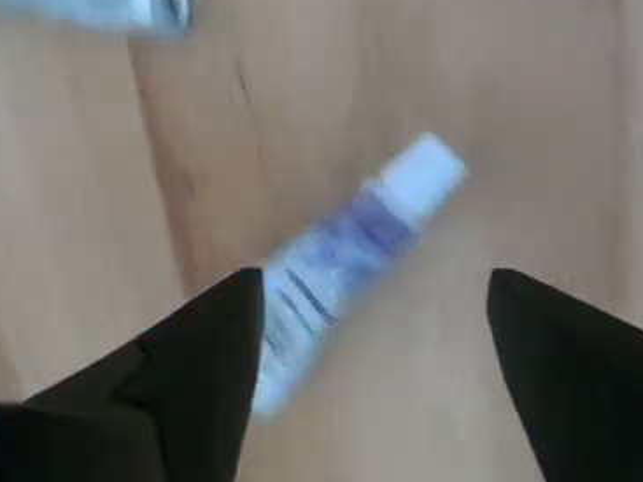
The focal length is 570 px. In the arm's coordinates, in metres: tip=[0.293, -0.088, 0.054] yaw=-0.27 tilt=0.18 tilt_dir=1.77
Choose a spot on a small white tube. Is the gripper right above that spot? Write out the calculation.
Small white tube: pixel (326, 267)
Where the gripper would land: (380, 232)
Gap right in the picture ~ -0.015 m
Gap up in the picture ~ -0.009 m
Picture right, in the arm's axes = (cos(yaw), sin(yaw)) = (cos(-0.27), sin(-0.27)) = (0.964, -0.267)
Picture up, in the arm's axes = (-sin(yaw), cos(yaw)) = (0.267, 0.964)
Move = gap right * picture right + gap up * picture up = -0.015 * (0.964, -0.267) + (-0.009) * (0.267, 0.964) = (-0.017, -0.005) m
Goal = tip + move = (0.293, -0.088) + (-0.017, -0.005) = (0.276, -0.093) m
Distance to move = sqrt((-0.017)**2 + (-0.005)**2) = 0.018 m
Lined up (within 0.02 m)? 0.018 < 0.02, so yes
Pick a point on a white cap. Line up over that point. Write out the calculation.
White cap: pixel (423, 174)
Where the gripper would land: (380, 232)
Gap right in the picture ~ 0.012 m
Gap up in the picture ~ 0.015 m
Picture right, in the arm's axes = (cos(yaw), sin(yaw)) = (cos(-0.27), sin(-0.27)) = (0.964, -0.267)
Picture up, in the arm's axes = (-sin(yaw), cos(yaw)) = (0.267, 0.964)
Move = gap right * picture right + gap up * picture up = 0.012 * (0.964, -0.267) + 0.015 * (0.267, 0.964) = (0.016, 0.011) m
Goal = tip + move = (0.293, -0.088) + (0.016, 0.011) = (0.309, -0.077) m
Distance to move = sqrt(0.016**2 + 0.011**2) = 0.019 m
Already lined up (within 0.02 m)? 0.019 < 0.02, so yes
